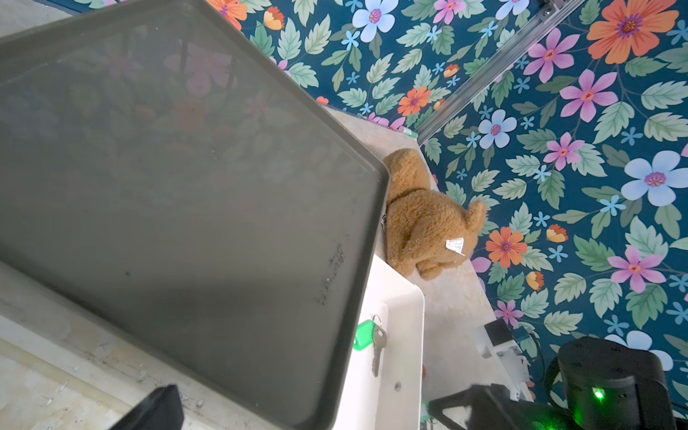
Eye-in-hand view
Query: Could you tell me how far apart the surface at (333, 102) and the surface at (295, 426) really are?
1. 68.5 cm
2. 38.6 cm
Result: 1
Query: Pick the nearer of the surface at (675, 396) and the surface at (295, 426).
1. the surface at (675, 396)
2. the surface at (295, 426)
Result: 2
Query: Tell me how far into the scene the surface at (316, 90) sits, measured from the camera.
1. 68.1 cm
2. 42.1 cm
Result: 1
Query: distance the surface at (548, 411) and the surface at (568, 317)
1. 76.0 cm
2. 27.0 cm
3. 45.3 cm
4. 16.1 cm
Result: 3
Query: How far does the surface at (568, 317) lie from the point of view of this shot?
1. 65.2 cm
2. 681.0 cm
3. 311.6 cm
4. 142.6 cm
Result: 1
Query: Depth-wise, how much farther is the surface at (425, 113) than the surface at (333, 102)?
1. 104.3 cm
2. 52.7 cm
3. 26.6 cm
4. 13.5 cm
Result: 4
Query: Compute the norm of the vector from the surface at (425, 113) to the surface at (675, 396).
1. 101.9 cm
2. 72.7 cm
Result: 2
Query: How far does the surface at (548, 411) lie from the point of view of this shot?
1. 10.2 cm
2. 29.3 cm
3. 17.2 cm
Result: 2
